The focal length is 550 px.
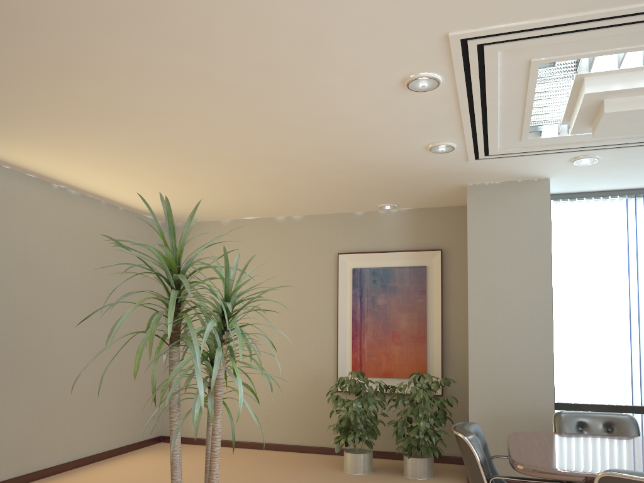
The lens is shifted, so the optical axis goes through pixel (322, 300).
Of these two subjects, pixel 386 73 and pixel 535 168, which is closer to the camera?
pixel 386 73

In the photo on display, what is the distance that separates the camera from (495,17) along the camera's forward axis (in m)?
2.75

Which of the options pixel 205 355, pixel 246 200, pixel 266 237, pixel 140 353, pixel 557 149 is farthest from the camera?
pixel 266 237

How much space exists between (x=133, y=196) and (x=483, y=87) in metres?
4.26

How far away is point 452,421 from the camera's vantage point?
19.5 ft

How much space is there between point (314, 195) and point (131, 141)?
225cm

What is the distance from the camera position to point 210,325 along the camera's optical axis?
6.73 feet

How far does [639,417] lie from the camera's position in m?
5.77

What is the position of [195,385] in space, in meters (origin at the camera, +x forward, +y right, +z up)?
(7.54, -1.72, -1.16)

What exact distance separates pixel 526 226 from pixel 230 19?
12.3 ft

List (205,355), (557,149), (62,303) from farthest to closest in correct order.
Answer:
(62,303), (557,149), (205,355)

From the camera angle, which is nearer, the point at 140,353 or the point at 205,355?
the point at 140,353

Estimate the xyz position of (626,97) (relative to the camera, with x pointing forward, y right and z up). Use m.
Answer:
(3.40, 1.87, 1.25)

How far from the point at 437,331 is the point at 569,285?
5.01 ft

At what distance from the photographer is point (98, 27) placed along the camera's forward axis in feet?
9.41

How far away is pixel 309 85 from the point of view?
11.5 feet

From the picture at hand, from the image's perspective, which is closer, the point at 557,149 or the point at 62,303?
the point at 557,149

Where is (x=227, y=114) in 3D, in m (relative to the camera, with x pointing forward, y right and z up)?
(3.97, -0.68, 1.33)

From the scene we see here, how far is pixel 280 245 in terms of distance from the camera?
7.30 metres

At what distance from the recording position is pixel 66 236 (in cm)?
601

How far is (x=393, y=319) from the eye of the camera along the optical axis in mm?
6737

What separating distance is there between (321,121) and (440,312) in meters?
3.19

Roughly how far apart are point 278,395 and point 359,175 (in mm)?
3129
